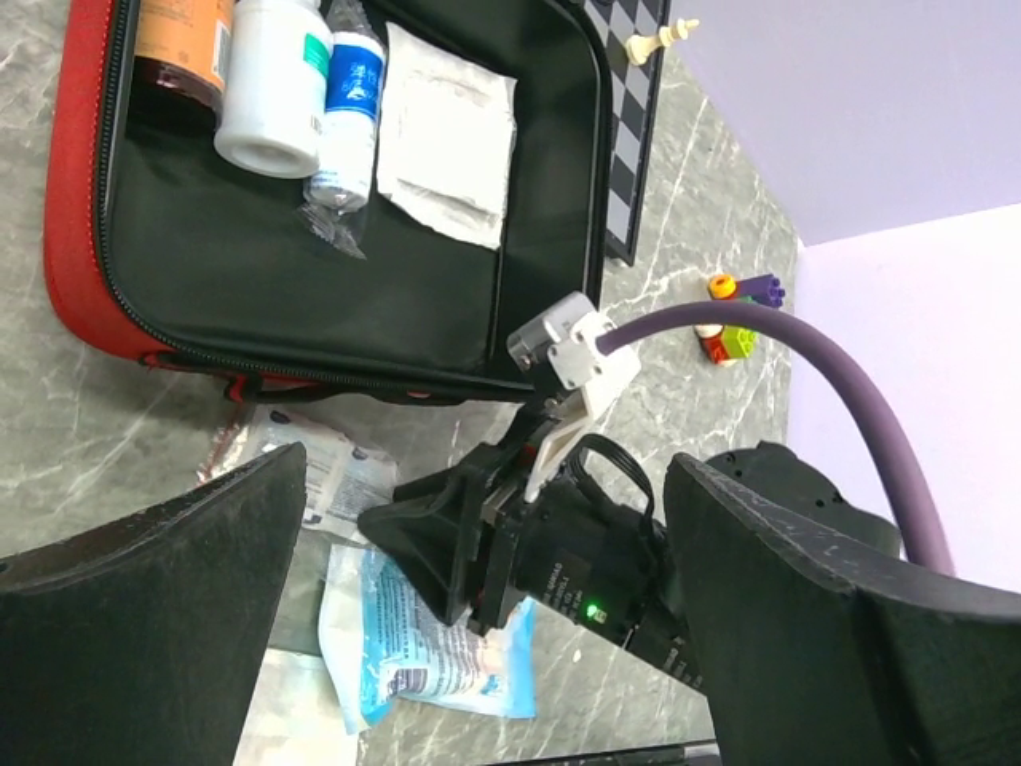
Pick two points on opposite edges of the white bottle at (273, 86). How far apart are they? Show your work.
Actual span ≈ 4.0 cm
Endpoints: (227, 81), (324, 92)
Span in pixels = √((324 − 227)² + (92 − 81)²) = 98 px
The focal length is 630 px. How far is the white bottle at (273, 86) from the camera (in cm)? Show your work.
Distance from the camera = focal length × actual span / span in pixels = 630 × 4.0 / 98 = 25.7 cm
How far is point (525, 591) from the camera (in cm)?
28.3
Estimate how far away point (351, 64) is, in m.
0.306
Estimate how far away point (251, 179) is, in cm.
30.4
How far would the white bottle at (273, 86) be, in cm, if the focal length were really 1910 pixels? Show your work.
Distance from the camera = focal length × actual span / span in pixels = 1910 × 4.0 / 98 = 78.0 cm
